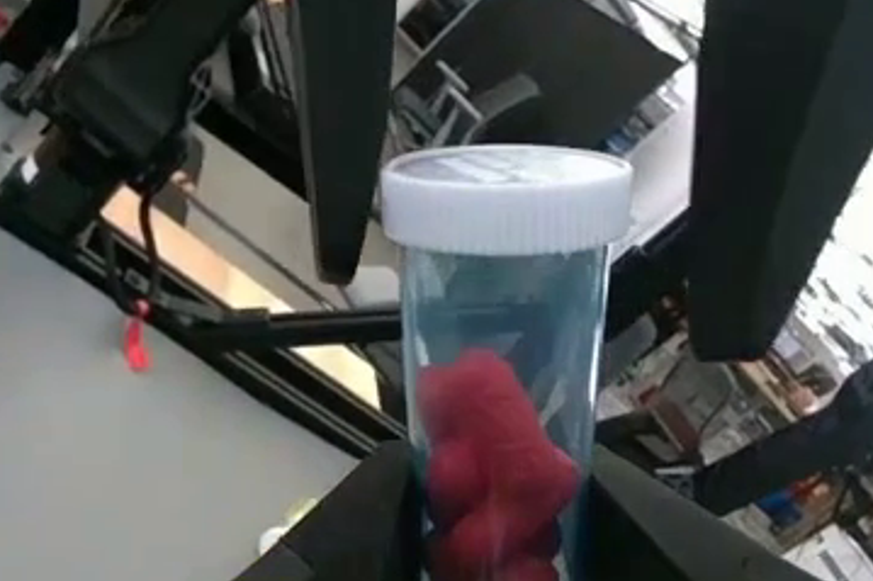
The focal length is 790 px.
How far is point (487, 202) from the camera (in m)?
0.07
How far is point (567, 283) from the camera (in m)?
0.08
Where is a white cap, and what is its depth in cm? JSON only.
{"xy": [499, 200], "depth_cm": 7.3}
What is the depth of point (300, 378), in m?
0.67
